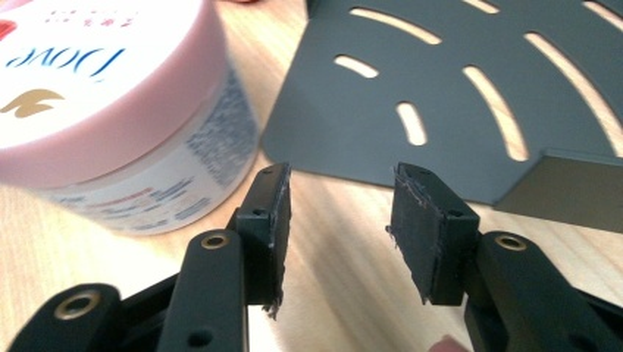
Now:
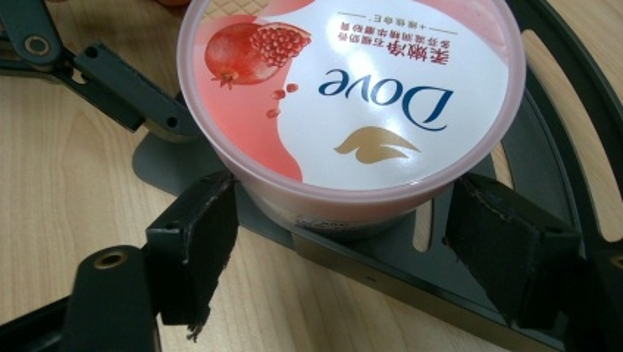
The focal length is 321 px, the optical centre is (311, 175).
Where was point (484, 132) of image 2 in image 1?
moved
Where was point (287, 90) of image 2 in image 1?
out of view
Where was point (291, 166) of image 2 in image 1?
out of view
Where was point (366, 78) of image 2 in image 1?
moved
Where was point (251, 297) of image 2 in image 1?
hidden
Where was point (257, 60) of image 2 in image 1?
out of view
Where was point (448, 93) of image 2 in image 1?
moved
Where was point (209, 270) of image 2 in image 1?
on the gripper
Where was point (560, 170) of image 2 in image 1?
out of view
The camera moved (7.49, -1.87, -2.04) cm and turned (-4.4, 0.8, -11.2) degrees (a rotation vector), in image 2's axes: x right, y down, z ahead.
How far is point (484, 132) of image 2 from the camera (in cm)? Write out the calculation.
In image 1: it moved, so can't triangulate
Depth ≈ 6.9 cm
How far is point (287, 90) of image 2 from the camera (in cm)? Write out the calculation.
In image 1: out of view, so can't triangulate
Depth ≈ 7.3 cm
